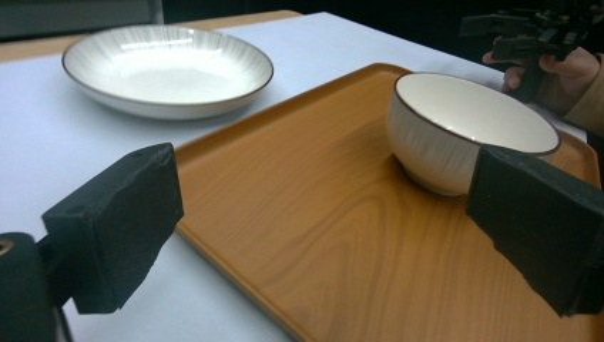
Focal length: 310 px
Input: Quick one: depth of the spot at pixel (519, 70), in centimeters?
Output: 40.5 cm
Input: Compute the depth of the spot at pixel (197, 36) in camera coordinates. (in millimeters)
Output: 352 mm
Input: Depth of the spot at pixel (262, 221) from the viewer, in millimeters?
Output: 190 mm
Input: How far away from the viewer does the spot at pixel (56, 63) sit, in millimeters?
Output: 309 mm
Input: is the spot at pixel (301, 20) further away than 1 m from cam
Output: no
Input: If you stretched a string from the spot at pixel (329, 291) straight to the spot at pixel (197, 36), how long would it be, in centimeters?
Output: 31.8 cm
